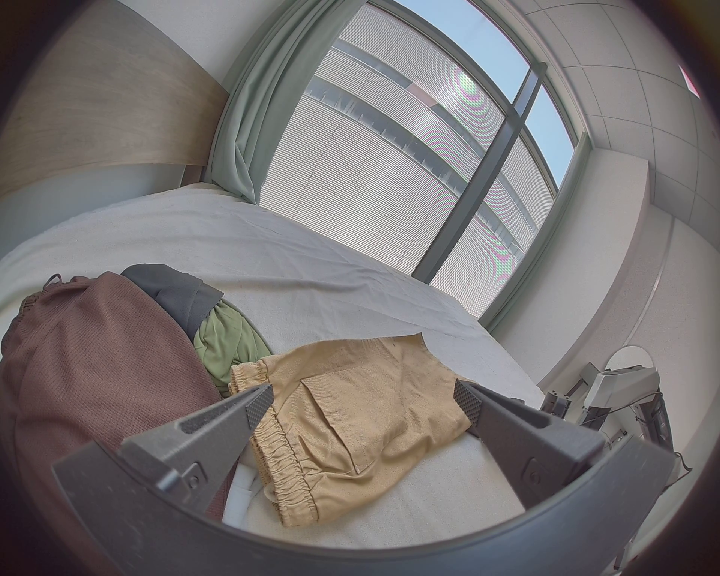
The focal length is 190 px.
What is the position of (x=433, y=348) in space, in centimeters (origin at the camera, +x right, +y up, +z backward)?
(22.2, -18.0, -55.0)

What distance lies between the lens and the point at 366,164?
1.031 meters

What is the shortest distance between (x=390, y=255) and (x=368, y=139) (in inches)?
30.99

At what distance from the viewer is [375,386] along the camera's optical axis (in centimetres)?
26.9

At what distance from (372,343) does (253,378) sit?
0.832ft

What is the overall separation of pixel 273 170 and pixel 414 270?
1224 mm

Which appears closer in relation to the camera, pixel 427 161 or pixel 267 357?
pixel 267 357

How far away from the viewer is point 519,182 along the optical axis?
1.225 m

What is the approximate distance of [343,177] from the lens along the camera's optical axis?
103.5cm

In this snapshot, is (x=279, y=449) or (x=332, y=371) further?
(x=332, y=371)

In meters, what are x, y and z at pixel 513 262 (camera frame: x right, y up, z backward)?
(1.521, 0.263, -1.600)

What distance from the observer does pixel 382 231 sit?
4.200 feet

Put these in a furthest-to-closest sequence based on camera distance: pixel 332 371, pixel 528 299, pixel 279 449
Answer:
pixel 528 299 → pixel 332 371 → pixel 279 449

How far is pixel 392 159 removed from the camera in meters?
1.054

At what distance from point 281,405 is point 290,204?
110.4cm

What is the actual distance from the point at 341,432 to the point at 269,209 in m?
1.154

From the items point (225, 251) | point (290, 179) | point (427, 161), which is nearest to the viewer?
point (225, 251)

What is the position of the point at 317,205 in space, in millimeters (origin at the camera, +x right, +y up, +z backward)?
(-251, 492, -1079)

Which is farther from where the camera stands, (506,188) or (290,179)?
(506,188)

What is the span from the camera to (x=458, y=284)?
1585mm

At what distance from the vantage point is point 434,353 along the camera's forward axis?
1.724ft

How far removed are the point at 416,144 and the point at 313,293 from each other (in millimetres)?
1211

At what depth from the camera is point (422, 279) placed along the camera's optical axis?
1.474m
